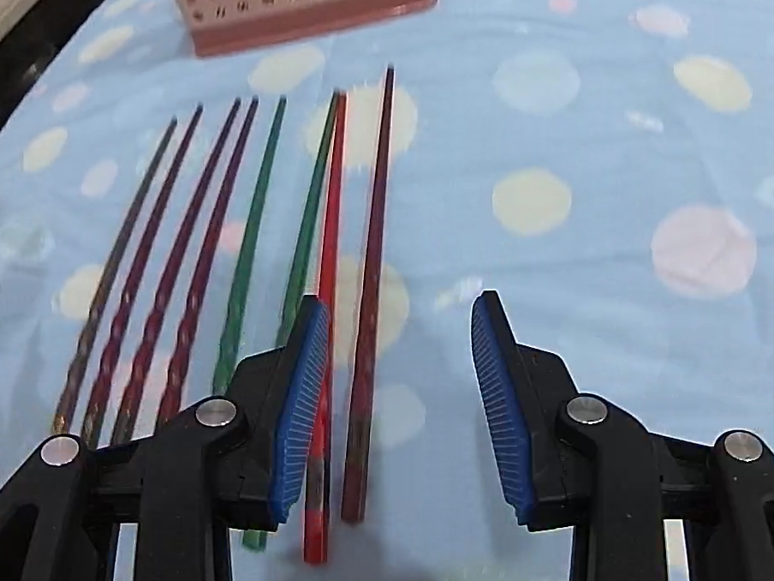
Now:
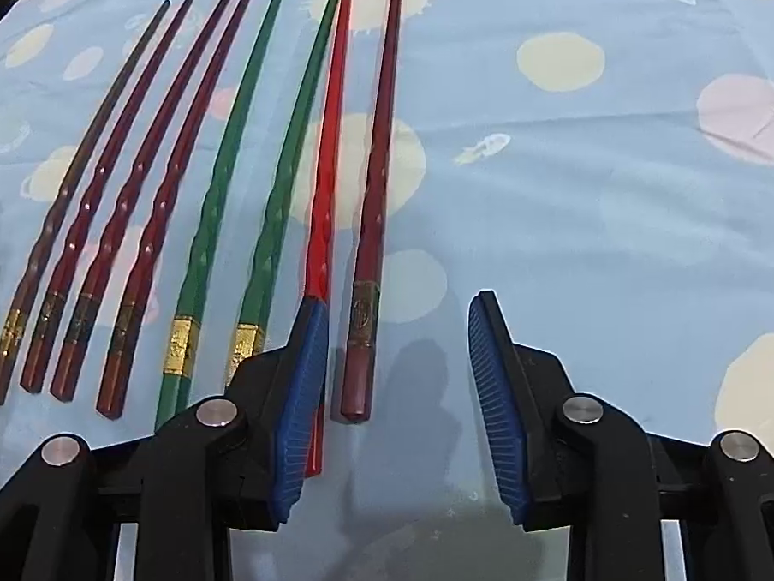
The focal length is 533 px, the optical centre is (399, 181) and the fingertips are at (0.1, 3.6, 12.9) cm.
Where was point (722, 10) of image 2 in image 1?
[686, 134]
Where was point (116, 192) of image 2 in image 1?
[142, 320]
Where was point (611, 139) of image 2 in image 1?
[574, 280]
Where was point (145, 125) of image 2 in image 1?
[163, 254]
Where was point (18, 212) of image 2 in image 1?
[51, 327]
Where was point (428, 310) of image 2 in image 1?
[411, 436]
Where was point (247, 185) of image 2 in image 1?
[257, 325]
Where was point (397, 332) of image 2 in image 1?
[386, 453]
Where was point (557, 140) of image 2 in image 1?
[525, 284]
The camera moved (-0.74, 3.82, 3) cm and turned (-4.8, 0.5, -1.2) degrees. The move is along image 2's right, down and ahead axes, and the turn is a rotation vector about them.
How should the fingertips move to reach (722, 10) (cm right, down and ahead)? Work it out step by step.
Match in image 1: (686, 134)
Lens distortion: too large to triangulate
Depth ≈ 20.2 cm
Right of the camera ≈ 14.8 cm
Down from the camera ≈ -7.8 cm
Offset = (right, down, depth) − fingertips = (14.8, -7.8, 20.2) − (0.1, 3.6, 12.9) = (14.7, -11.4, 7.3) cm
Between the fingers? no
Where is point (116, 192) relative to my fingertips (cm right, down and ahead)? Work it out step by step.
Match in image 1: (142, 320)
Lens distortion: too large to triangulate
Depth ≈ 19.7 cm
Right of the camera ≈ -11.6 cm
Down from the camera ≈ 0.5 cm
Offset = (right, down, depth) − fingertips = (-11.6, 0.5, 19.7) − (0.1, 3.6, 12.9) = (-11.7, -3.1, 6.8) cm
Between the fingers? no
